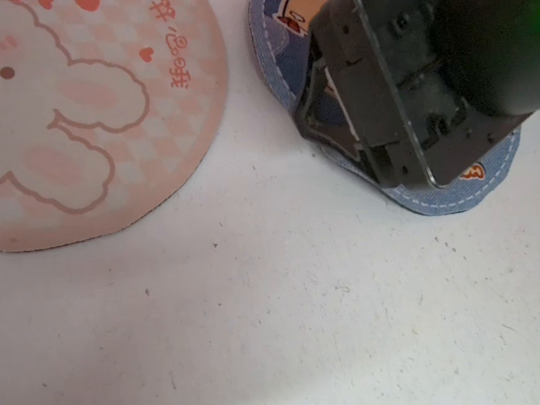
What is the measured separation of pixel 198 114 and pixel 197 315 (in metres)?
0.094

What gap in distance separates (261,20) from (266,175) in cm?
8.5

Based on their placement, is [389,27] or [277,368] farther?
[277,368]

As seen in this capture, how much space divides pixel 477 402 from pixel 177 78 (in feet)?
0.704

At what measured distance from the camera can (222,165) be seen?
0.215m

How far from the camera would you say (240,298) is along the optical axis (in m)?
0.195

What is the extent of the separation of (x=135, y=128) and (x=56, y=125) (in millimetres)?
35

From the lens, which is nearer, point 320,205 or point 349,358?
point 349,358

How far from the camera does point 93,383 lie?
6.60 inches

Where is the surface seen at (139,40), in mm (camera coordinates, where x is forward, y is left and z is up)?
(224, 67, 78)

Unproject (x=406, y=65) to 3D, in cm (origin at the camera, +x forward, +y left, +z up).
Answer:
(15.0, -4.7, 4.4)

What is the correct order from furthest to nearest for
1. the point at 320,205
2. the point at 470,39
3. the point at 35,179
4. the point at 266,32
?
the point at 266,32, the point at 320,205, the point at 35,179, the point at 470,39

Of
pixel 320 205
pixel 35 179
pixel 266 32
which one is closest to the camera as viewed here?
pixel 35 179

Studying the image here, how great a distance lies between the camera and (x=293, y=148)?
0.228 m

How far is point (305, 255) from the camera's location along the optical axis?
0.689 ft

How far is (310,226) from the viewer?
0.216 m

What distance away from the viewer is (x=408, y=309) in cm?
21.5

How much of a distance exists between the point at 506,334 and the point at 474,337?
21 millimetres

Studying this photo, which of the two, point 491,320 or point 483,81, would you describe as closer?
point 483,81

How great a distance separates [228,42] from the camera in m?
0.239

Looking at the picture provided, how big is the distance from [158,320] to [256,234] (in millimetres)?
58

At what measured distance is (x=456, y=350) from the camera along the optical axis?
0.215 meters

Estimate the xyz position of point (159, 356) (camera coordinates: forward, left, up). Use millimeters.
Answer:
(177, 47, -61)
